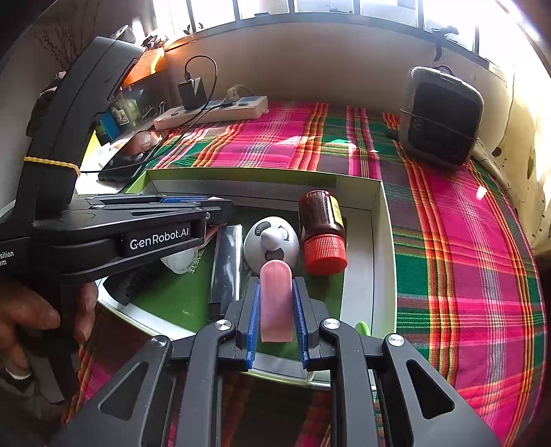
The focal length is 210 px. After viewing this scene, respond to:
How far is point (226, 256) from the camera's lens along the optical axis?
0.488 feet

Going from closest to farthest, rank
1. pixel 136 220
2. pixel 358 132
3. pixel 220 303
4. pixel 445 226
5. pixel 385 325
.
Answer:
pixel 136 220, pixel 385 325, pixel 220 303, pixel 445 226, pixel 358 132

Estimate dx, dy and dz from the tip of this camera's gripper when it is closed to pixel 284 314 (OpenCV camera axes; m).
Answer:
(0.004, 0.008, -0.022)

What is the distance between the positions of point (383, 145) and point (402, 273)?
0.20 metres

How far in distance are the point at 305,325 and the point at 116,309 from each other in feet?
0.52

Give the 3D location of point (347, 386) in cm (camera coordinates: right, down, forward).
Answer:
(2.2, 4.5, 4.7)

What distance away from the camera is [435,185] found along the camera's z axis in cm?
19.8

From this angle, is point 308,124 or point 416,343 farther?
point 308,124

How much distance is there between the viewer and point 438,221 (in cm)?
16.4

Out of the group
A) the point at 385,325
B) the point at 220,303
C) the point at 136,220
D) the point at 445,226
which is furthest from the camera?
the point at 445,226

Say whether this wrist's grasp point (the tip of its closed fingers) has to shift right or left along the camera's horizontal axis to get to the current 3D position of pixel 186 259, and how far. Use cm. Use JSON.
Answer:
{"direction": "left", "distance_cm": 6.7}

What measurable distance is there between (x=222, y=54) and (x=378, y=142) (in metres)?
0.43

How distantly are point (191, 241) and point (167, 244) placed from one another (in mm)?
15

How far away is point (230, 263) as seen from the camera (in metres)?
0.14

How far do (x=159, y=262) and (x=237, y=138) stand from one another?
21.8 cm

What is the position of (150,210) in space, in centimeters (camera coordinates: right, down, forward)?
(-5.7, -0.9, 8.5)

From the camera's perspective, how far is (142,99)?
0.42 metres

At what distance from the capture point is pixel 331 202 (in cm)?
14.5

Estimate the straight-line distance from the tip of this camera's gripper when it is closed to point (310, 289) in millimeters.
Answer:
26

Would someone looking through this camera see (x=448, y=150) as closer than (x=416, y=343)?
No

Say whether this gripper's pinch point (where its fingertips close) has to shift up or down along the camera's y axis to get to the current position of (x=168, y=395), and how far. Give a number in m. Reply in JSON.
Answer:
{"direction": "down", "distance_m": 0.020}

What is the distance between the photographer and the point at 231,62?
0.39 metres

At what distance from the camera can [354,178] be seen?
6.08 inches

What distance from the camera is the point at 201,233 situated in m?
0.10

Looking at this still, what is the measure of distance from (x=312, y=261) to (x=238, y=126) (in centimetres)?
28.7

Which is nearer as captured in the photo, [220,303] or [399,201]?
[220,303]

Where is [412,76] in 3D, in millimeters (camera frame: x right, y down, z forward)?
(174, -194, 169)
